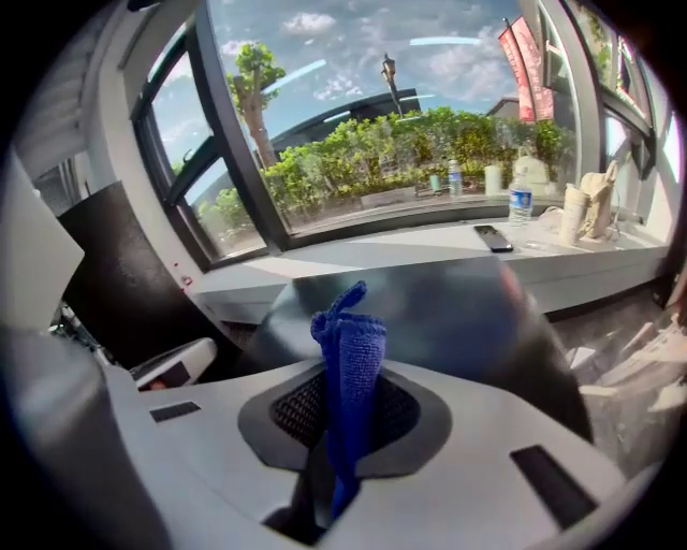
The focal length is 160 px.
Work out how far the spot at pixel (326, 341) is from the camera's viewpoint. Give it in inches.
About 3.4 in

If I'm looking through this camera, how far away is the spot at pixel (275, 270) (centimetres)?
About 68.5 cm

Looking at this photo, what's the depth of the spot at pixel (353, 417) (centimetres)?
About 7.4 cm

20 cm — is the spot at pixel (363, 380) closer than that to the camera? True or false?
True

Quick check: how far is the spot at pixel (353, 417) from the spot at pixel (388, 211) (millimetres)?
About 749 mm

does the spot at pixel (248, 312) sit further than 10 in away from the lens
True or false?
True

